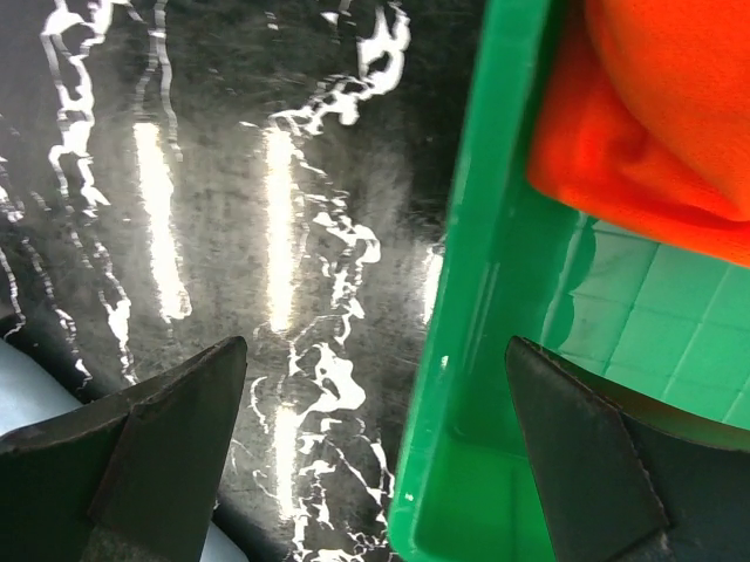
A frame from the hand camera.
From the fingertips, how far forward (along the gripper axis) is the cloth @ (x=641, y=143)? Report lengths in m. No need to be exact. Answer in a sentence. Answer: Along where the gripper points, the separation between its tips and the cloth @ (x=641, y=143) is 0.04 m.
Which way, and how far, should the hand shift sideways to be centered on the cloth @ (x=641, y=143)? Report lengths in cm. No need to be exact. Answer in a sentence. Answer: Relative to the jaws, the side-to-side position of the cloth @ (x=641, y=143) is 8 cm right.
